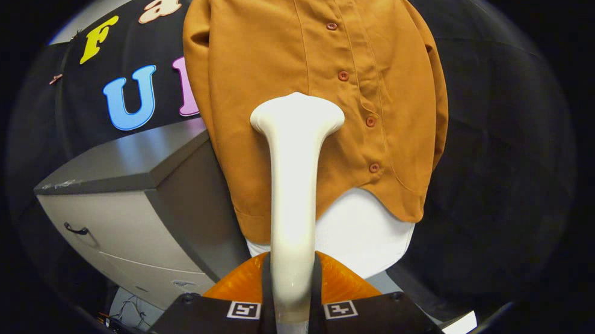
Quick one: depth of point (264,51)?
about 9.1 inches
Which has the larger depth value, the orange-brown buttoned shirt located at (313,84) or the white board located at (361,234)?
the white board
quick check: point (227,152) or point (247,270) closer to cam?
point (247,270)
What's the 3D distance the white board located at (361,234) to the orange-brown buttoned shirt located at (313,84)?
about 11.7 inches
